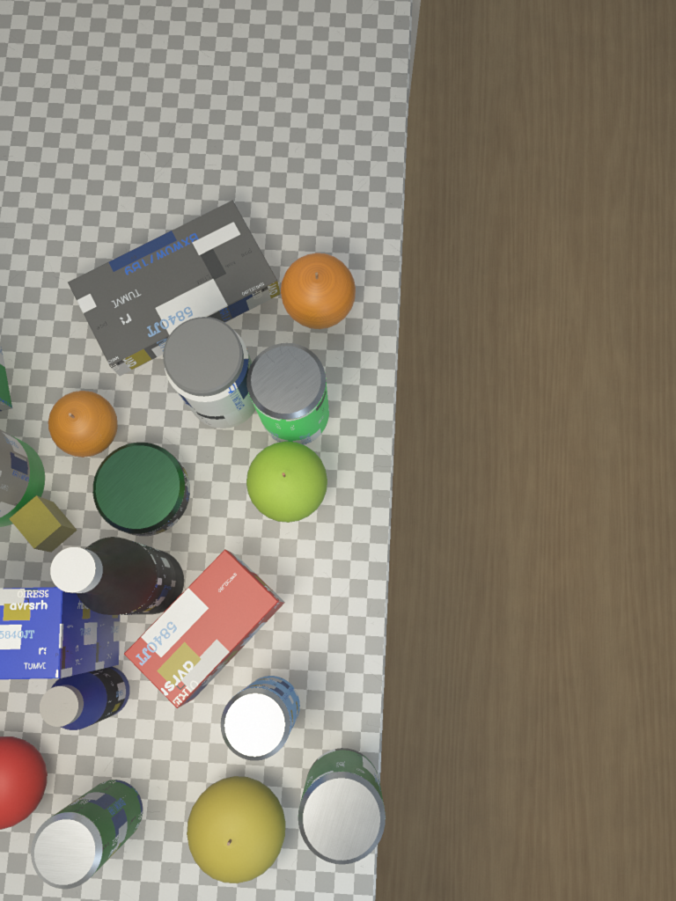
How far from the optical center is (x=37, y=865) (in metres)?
0.620

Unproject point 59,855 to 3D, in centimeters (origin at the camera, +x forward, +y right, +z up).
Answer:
(62.1, -20.5, -29.8)

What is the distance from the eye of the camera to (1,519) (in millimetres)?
771

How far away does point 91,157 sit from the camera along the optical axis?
2.864 ft

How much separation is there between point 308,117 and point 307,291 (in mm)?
225

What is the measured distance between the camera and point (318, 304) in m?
0.777

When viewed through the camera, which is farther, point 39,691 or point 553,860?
point 553,860

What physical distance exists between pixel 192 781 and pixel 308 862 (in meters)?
0.124

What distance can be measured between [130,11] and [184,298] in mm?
348

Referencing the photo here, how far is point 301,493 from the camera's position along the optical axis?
0.741 meters

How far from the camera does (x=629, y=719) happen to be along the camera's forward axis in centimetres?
137.6

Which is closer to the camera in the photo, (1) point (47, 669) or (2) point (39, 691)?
(1) point (47, 669)

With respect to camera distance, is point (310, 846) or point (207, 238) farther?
point (207, 238)

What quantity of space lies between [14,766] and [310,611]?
0.921ft

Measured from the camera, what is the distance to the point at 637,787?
135.6cm

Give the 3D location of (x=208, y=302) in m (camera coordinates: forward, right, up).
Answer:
(0.803, -0.123, 0.141)

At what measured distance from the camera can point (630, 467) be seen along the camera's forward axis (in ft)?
4.768
